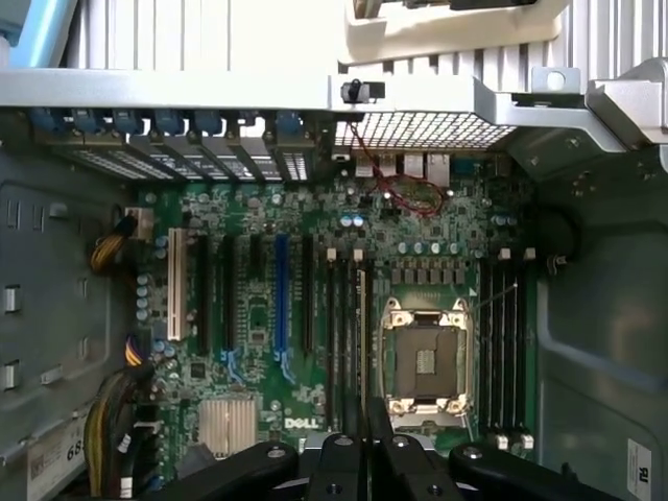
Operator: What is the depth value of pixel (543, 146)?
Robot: Approximately 244 millimetres.
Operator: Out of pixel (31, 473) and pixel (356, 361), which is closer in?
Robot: Pixel (31, 473).
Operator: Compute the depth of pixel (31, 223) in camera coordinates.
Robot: Approximately 217 millimetres.
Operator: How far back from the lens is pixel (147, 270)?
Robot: Approximately 326 millimetres.
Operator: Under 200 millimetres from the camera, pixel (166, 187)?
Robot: No.
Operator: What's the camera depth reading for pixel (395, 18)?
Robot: Approximately 338 millimetres.
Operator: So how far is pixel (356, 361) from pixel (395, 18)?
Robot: Approximately 284 millimetres.
